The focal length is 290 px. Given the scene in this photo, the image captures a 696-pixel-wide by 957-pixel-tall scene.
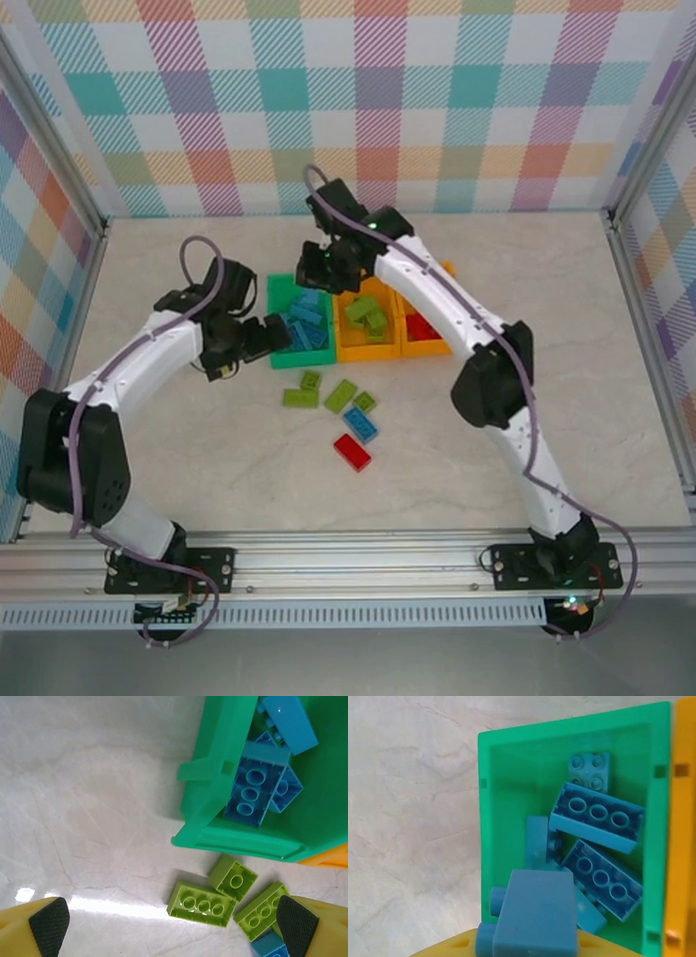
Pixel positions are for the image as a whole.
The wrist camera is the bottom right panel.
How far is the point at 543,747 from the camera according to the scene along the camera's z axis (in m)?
0.206

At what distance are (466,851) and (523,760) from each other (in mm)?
130

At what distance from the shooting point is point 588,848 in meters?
0.224

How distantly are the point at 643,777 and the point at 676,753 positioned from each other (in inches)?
3.10

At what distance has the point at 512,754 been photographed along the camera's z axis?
0.712ft

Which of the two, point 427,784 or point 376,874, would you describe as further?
point 376,874

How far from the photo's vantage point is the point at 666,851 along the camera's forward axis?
0.148 m

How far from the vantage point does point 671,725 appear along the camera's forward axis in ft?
0.481

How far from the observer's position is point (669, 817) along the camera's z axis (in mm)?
147

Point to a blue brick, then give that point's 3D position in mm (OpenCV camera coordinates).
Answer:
(535, 932), at (3, 24, 64)

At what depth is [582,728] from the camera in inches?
6.55

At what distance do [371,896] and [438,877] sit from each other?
143 mm

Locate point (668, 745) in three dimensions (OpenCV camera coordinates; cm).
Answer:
(7.4, -4.1, 14.5)

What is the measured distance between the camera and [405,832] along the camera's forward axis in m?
0.362

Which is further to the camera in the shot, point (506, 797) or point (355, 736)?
point (355, 736)

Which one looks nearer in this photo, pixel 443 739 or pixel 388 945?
pixel 443 739

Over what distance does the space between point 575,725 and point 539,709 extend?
0.106 m

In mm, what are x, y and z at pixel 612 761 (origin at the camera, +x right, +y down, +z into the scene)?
(72, -51, 228)
